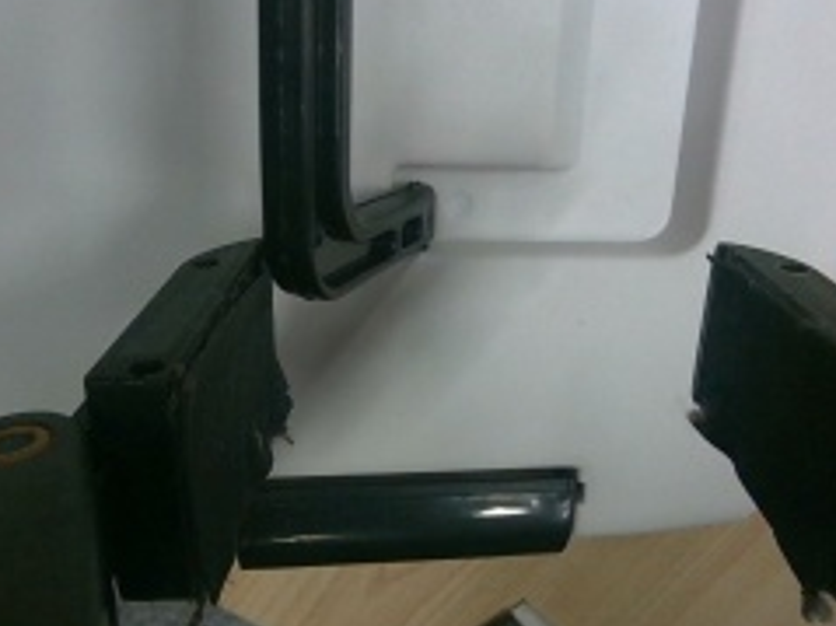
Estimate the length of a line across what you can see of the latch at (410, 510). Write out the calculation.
Physical size ≈ 1.8 cm
Edges: (409, 472), (412, 560)
Apparent size = sqrt((412 - 409)^2 + (560 - 472)^2) = 88 px
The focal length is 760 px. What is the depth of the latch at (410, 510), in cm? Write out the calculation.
Distance from the camera = focal length * physical size / apparent size = 760 * 1.8 / 88 = 15.5 cm
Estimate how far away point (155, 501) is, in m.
0.07
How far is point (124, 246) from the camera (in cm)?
13.1
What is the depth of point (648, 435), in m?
0.15
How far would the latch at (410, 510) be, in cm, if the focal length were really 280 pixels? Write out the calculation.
Distance from the camera = focal length * physical size / apparent size = 280 * 1.8 / 88 = 5.7 cm
